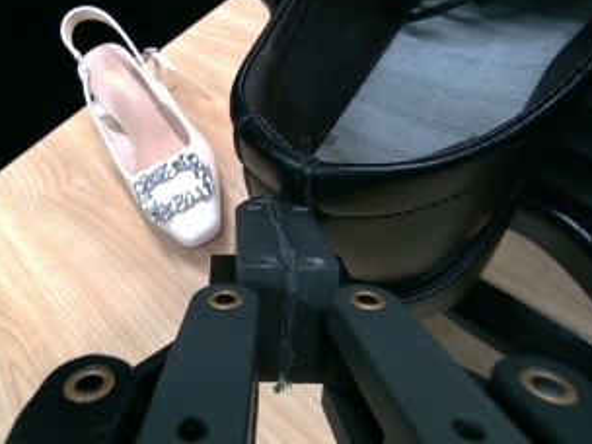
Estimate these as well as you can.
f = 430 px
Before I do anything, I need to know how wide the shoe at pixel x=158, y=147 is. Answer in a sentence. Measured across, the shoe at pixel x=158, y=147 comes to 6.7 cm.
Tell me the distance from the viewpoint to the shoe at pixel x=158, y=147. Answer in a sentence. The z-distance from the camera to the shoe at pixel x=158, y=147 is 37.4 cm.
